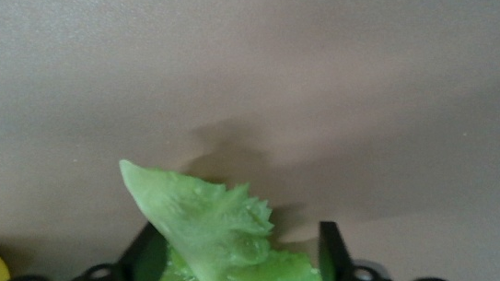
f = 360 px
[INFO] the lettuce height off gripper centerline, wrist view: down: 1.6 cm
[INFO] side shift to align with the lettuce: left: 0.9 cm
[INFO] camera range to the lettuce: 15.8 cm
